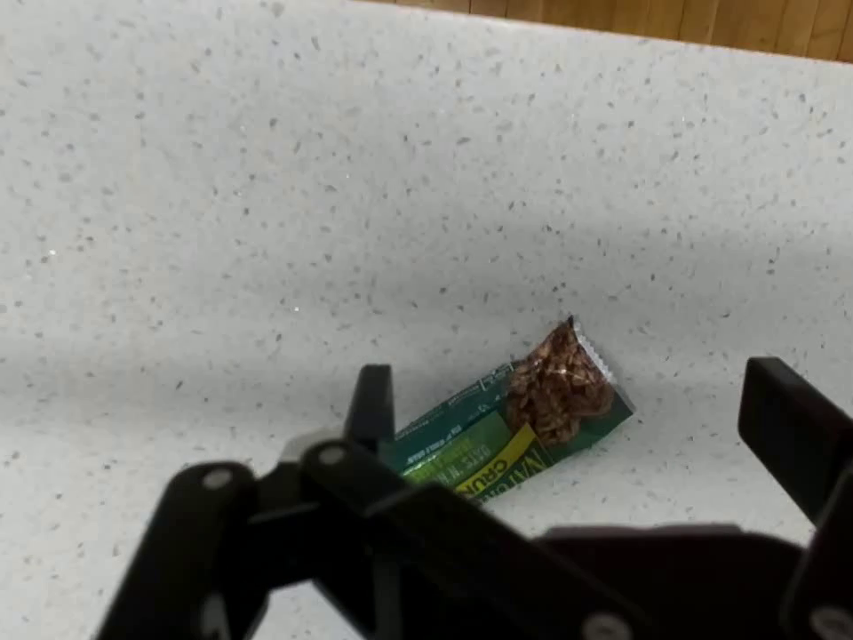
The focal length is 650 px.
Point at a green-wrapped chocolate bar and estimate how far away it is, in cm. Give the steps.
Position in the image: (543, 405)
Opposite edges: (474, 382), (534, 473)
Apparent size = sqrt((534 - 474)^2 + (473 - 382)^2) = 109 px
True size ≈ 4.0 cm
Distance = focal length * true size / apparent size = 650 * 4.0 / 109 = 23.9 cm
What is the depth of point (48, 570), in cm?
25.2
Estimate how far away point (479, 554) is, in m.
0.082
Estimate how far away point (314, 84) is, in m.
0.212
